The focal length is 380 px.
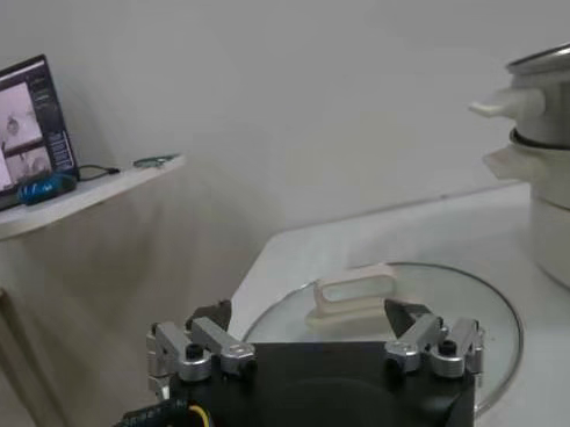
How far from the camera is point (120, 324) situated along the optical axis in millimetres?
1010

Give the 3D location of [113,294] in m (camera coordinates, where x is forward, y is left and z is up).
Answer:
(0.986, 0.444, -0.209)

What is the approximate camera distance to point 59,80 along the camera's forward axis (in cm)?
83.4

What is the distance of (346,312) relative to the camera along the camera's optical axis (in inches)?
15.26

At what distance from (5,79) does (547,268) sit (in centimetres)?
97.7

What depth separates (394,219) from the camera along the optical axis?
67.7 cm

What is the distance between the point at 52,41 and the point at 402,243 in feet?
2.688

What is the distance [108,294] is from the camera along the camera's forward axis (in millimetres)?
989

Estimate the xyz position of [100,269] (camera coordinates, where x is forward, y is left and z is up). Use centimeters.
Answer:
(97.1, 47.0, -14.3)

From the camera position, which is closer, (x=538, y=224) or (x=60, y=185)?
(x=538, y=224)

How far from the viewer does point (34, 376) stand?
115.6 cm

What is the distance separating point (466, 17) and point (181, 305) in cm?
84.1

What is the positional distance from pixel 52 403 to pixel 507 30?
4.987ft

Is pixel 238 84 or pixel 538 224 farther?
pixel 238 84

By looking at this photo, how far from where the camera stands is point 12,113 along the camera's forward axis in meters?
0.783

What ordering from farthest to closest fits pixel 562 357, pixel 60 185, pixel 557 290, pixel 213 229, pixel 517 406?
pixel 213 229
pixel 60 185
pixel 557 290
pixel 562 357
pixel 517 406

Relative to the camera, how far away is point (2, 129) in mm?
795

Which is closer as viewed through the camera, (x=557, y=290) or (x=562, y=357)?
(x=562, y=357)

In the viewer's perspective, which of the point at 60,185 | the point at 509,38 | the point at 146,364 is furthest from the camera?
the point at 146,364

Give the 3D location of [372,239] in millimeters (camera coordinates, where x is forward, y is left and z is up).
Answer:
(625, -143, -43)

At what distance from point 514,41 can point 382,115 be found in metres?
0.235

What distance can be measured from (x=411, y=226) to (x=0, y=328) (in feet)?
3.823

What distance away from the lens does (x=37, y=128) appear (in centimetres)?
77.5
